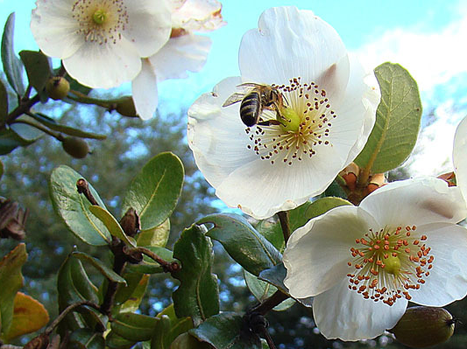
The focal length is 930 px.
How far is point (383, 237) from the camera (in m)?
0.226
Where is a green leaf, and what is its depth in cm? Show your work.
Pixel: (392, 121)
Endpoints: (381, 172), (403, 68)
Span in pixels = √((403 − 381)² + (172 − 68)²) = 106 px
Actual span ≈ 2.7 cm
Depth = focal length × actual span ÷ span in pixels = 930 × 2.7 ÷ 106 = 23.7 cm
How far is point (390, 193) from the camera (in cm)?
21.5
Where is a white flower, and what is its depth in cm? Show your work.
Pixel: (307, 107)
Endpoints: (234, 206), (332, 28)
Span in pixels = √((332 − 234)² + (206 − 28)²) = 203 px
Actual span ≈ 5.1 cm
Depth = focal length × actual span ÷ span in pixels = 930 × 5.1 ÷ 203 = 23.4 cm
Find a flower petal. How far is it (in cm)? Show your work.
Pixel: (415, 203)
Endpoints: (360, 203), (463, 202)
Span in pixels = √((463 − 360)² + (203 − 202)²) = 103 px
Actual span ≈ 2.4 cm
Depth = focal length × actual span ÷ span in pixels = 930 × 2.4 ÷ 103 = 21.7 cm
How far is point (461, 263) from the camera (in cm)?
22.3
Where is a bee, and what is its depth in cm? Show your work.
Pixel: (257, 102)
Endpoints: (222, 105), (284, 102)
Span in pixels = √((284 − 222)² + (105 − 102)²) = 62 px
Actual span ≈ 1.5 cm
Depth = focal length × actual span ÷ span in pixels = 930 × 1.5 ÷ 62 = 22.5 cm
